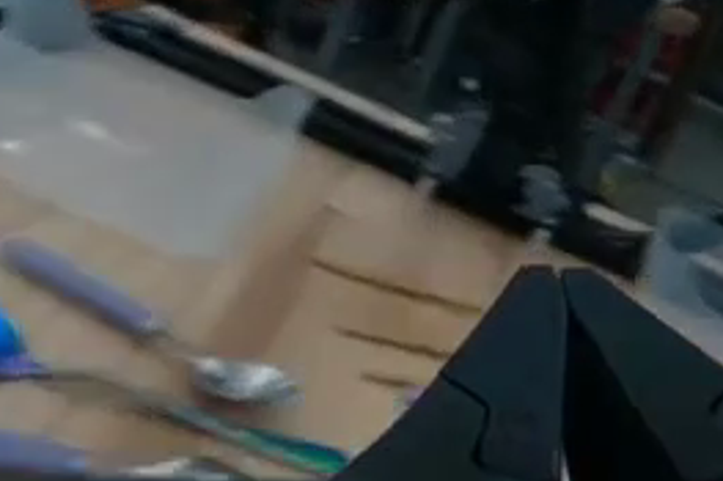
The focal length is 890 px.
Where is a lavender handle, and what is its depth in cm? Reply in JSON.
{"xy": [45, 265], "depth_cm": 43.3}
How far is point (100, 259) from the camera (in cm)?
46.5
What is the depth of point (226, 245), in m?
0.526
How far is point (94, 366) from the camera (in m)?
0.386
